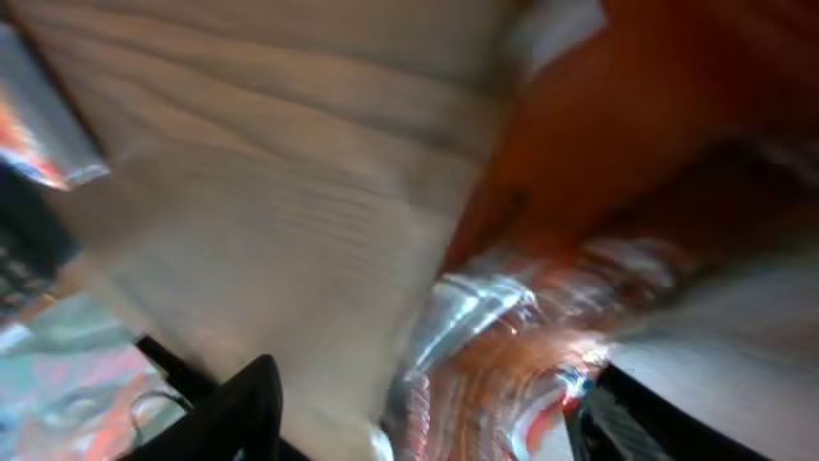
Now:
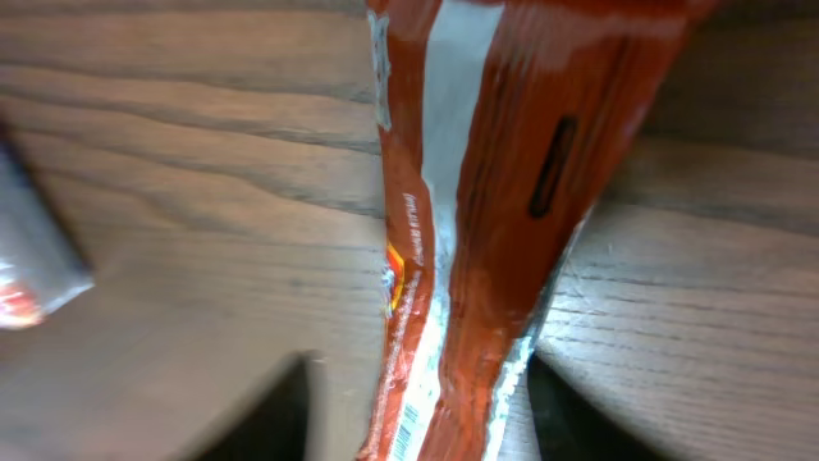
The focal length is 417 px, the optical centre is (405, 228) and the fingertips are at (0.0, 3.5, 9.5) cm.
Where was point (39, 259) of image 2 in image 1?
[60, 140]
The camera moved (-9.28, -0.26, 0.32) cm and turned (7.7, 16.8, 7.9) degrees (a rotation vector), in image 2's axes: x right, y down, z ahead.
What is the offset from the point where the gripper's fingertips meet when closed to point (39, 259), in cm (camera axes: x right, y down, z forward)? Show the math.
Match in image 1: (60, 140)
Lens distortion: small
Without the rotation = (60, 140) rotated by (-7.7, -16.8, -7.9) degrees = (-223, 251)
Shift in x = -223 - 39 = -262 px
Pixels from centre = -223 - 405 = -628 px
Depth = (focal length * move right - pixels from centre * move ahead) / shift = (417 * (-9.28) - (-628) * 0.32) / (-262) = (-3869.76 - (-200.96)) / (-262) = -3668.8 / (-262) = 14.0 cm
Right of the camera: about -12.5 cm
Down from the camera: about 1.0 cm
Offset = (right, down, depth) - fingertips = (-12.5, 1.0, 14.0) - (0.0, 3.5, 9.5) = (-12.5, -2.5, 4.5) cm
Between the fingers? no
